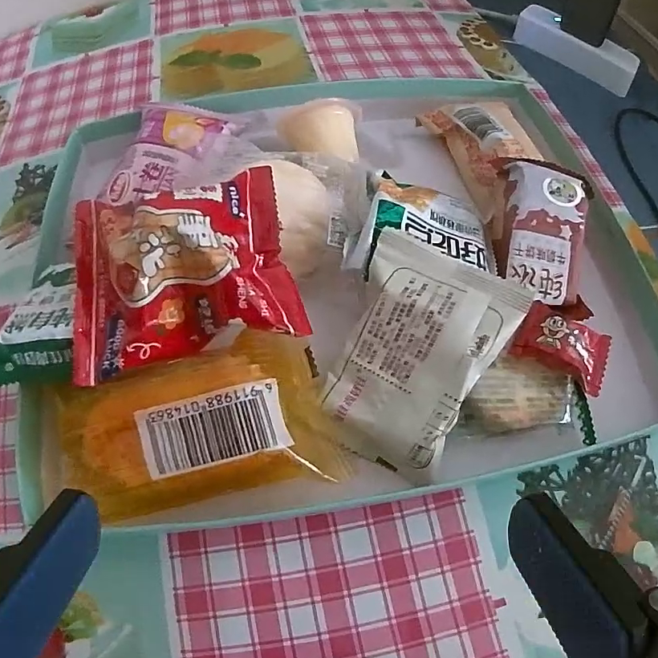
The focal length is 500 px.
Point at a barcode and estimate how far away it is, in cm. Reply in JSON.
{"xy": [235, 422], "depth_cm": 16.2}
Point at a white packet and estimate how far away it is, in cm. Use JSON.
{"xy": [436, 321], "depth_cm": 17.3}
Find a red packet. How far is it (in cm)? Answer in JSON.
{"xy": [547, 339], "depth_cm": 17.9}
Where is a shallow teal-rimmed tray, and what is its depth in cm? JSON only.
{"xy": [650, 357], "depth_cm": 20.2}
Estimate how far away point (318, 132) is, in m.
0.24
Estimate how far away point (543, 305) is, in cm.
19.0
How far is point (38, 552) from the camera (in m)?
0.07
